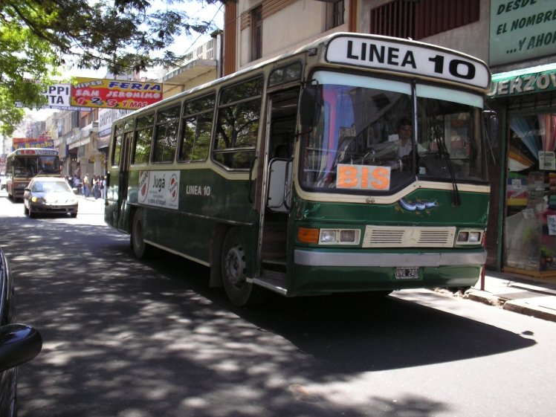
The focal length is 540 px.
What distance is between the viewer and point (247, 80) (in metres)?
6.84

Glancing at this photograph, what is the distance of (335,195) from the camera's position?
531 centimetres

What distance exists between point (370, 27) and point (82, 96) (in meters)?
17.1

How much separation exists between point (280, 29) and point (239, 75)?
430 inches

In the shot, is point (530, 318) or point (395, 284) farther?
point (530, 318)

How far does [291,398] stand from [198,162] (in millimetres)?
4669

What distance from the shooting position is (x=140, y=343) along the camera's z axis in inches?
209

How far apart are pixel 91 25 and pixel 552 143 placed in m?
10.3

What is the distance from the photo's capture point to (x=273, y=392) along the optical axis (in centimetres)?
414

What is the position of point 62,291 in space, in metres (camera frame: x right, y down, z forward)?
(-3.08, 1.18, 7.70)

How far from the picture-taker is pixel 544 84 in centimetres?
816

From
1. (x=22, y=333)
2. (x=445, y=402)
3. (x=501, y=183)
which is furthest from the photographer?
(x=501, y=183)

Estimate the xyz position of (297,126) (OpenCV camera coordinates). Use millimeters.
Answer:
(200, -830, 5484)

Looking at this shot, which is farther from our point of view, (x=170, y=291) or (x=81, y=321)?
(x=170, y=291)

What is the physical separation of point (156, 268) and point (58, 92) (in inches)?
760

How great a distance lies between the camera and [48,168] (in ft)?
103

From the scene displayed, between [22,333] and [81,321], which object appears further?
[81,321]

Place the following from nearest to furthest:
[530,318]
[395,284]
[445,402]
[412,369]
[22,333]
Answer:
1. [22,333]
2. [445,402]
3. [412,369]
4. [395,284]
5. [530,318]

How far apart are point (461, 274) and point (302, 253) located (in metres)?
1.95

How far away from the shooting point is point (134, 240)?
11.3 m

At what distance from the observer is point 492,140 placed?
6.24 m

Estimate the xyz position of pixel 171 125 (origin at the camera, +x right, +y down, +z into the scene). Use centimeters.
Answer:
(-184, -142, 930)

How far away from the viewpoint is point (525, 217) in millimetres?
9789
